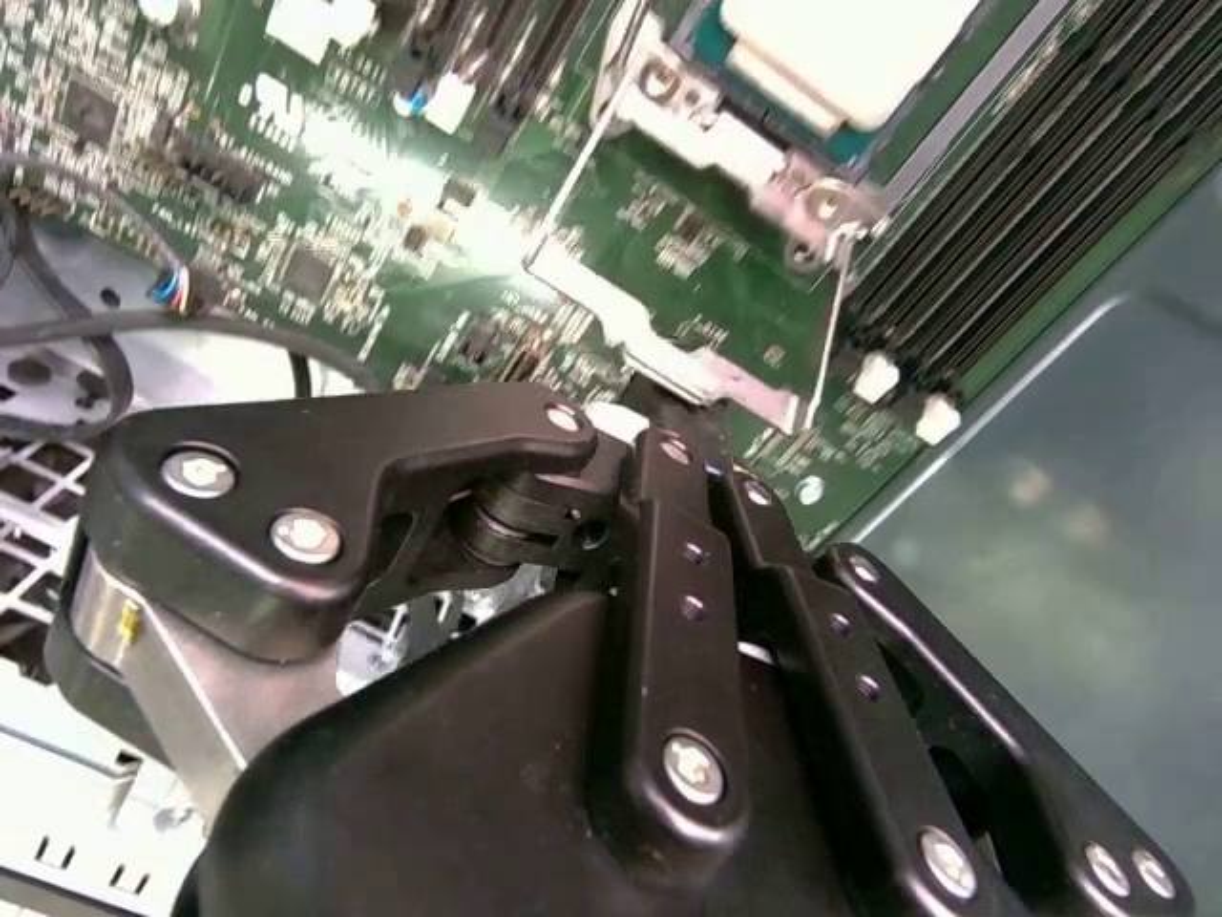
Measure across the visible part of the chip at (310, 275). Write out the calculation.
Real size ≈ 1.2 cm
Opposite edges: (287, 264), (330, 286)
Size in pixels = √((330 − 287)² + (286 − 264)²) = 48 px
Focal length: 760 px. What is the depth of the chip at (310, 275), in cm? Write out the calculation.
Depth = focal length × real size ÷ size in pixels = 760 × 1.2 ÷ 48 = 19.0 cm
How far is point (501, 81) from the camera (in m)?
0.16
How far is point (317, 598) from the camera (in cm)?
6.7
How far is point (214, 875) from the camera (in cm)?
4.8
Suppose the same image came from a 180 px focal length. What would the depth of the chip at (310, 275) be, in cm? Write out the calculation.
Depth = focal length × real size ÷ size in pixels = 180 × 1.2 ÷ 48 = 4.5 cm
